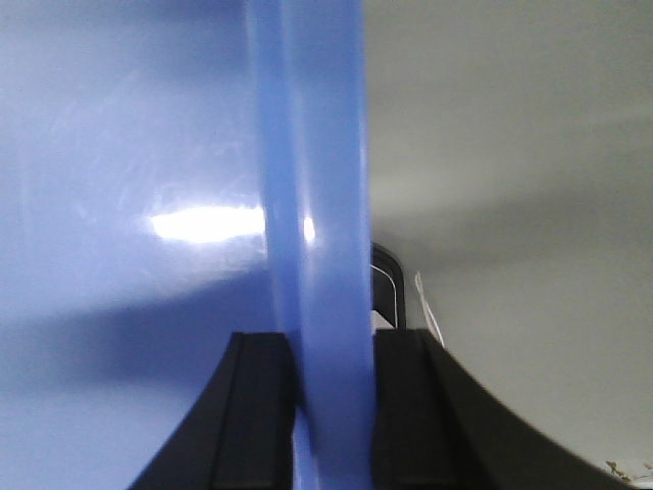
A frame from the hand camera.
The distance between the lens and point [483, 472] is 6.7 centimetres.
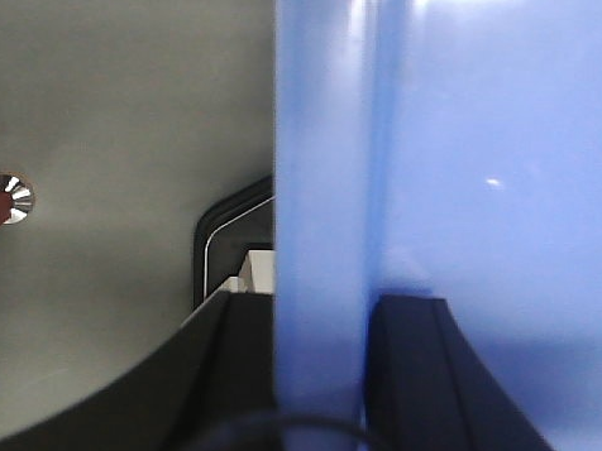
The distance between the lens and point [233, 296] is 11.8 centimetres.
